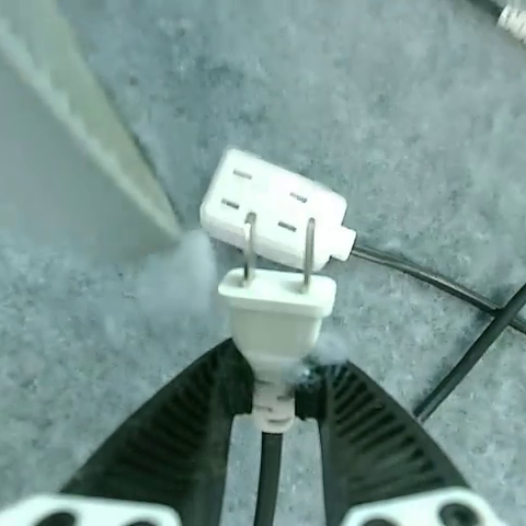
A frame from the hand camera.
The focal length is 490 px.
From one end to the other, the white outlet socket at (273,209) is roughly 5.6 centimetres.
The breadth of the white outlet socket at (273,209) is about 3.2 centimetres.
distance from the white outlet socket at (273,209) to the white two-prong plug at (276,310) is roughly 8.1 centimetres
Out of the white outlet socket at (273,209) and the white two-prong plug at (276,310), closest to the camera is the white two-prong plug.
